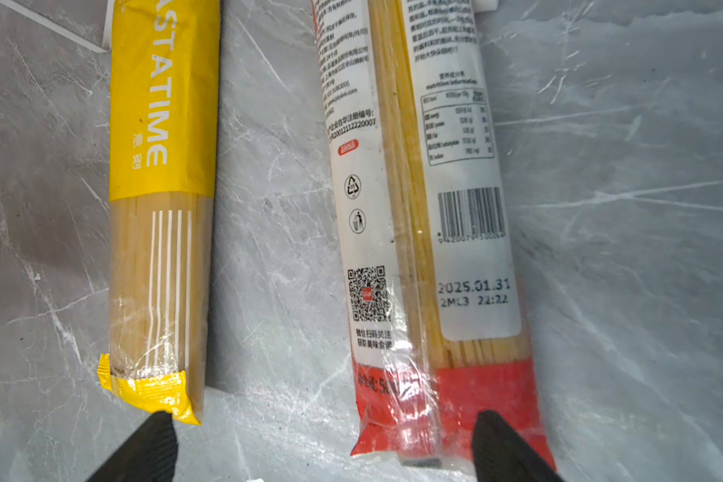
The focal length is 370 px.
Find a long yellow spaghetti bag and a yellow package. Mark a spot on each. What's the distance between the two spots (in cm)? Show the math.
Long yellow spaghetti bag: pixel (437, 324), depth ≈ 15.3 cm
Yellow package: pixel (165, 9), depth ≈ 23.9 cm
Offset in the image plane ≈ 22.8 cm
Depth offset = 23.9 − 15.3 = 8.6 cm
Straight-line distance = √(offset in the image plane² + depth offset²) = √(22.8² + 8.6²) = 24.4 cm
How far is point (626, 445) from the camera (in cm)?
15.3
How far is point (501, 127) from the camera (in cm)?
18.2
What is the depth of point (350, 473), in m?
0.198
